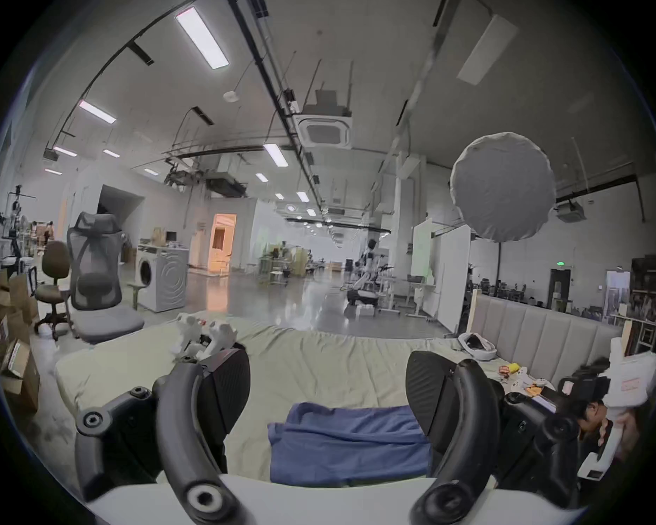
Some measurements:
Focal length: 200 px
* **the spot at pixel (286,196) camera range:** 8.00 meters
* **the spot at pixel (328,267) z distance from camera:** 7.49 meters
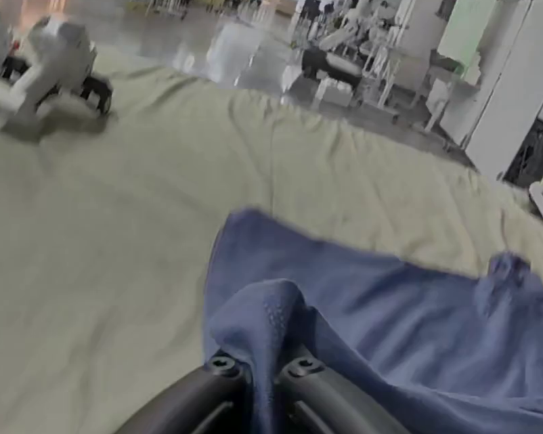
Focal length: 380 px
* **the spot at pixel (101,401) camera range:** 0.25 meters
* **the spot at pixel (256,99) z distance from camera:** 1.01 meters
